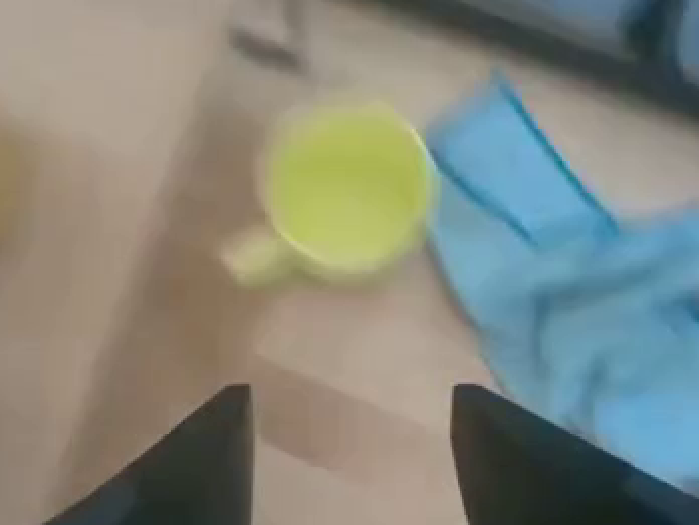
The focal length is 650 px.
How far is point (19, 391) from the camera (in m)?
0.280
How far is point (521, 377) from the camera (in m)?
0.391
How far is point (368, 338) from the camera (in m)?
0.415
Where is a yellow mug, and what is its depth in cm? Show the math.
Position in the image: (348, 173)
Edge pixels: (261, 196), (434, 188)
Span in the image = sqrt((434 - 261)^2 + (196 - 188)^2) = 173 px
Physical span ≈ 8.9 cm
Depth = focal length * physical span / span in the image = 650 * 8.9 / 173 = 33.4 cm
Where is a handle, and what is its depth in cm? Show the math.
Position in the image: (260, 260)
Edge pixels: (245, 231), (270, 282)
Span in the image = sqrt((270 - 245)^2 + (282 - 231)^2) = 57 px
Physical span ≈ 3.7 cm
Depth = focal length * physical span / span in the image = 650 * 3.7 / 57 = 42.2 cm
